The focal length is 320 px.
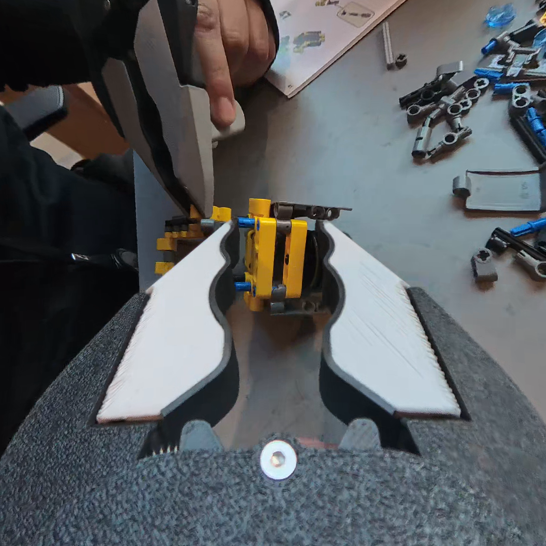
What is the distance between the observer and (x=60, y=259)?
0.238 m

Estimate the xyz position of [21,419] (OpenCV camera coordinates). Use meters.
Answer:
(-0.166, 0.096, 0.220)

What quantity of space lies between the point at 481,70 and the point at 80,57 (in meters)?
0.329

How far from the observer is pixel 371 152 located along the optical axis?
0.192 m

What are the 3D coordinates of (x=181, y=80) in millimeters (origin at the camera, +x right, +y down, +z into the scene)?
(-43, -91, 145)

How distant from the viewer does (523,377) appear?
0.134 metres

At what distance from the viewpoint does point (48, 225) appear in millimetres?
249

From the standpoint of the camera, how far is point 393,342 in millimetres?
78

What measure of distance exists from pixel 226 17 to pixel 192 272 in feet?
0.517

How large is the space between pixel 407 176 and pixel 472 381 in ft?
0.459

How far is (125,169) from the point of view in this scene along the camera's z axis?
40.5cm

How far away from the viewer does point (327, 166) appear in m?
0.202

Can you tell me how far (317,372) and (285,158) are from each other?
14.1cm

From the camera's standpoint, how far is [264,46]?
0.194 m

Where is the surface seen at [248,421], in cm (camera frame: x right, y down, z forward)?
(-1.3, 7.9, 17.4)

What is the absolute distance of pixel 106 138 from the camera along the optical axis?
94.6 cm

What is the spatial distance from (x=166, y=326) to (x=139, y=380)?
0.016 m
